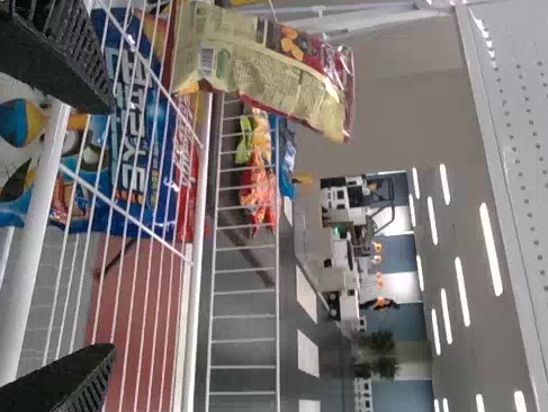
Point <423, 51> is how far from point <328, 277> (mm)? Return JSON.
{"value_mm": 5838}
Which lies at a shorter distance from the camera: point <544, 333> or point <118, 152>? Return JSON.
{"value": "point <544, 333>"}
Could you estimate how much farther point <364, 152> is from the camera than point <189, 105> (mm)? Return JSON.
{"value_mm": 1710}
Checking: how far is point <328, 277> from my camera right now (mm)? Return JSON.
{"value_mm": 7342}
Tell me how far into the scene point <423, 51> sits, measured from the camera. Measure in mm. Return JSON.
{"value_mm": 1807}
What depth would a depth sensor at the camera report for point <532, 71> (mm)? Return JSON.
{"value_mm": 519}
